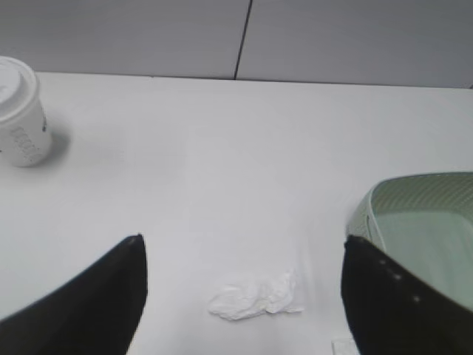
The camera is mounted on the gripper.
### Would you say the white paper cup at (25, 134) is less than 20 cm from the gripper's fingertips?
no

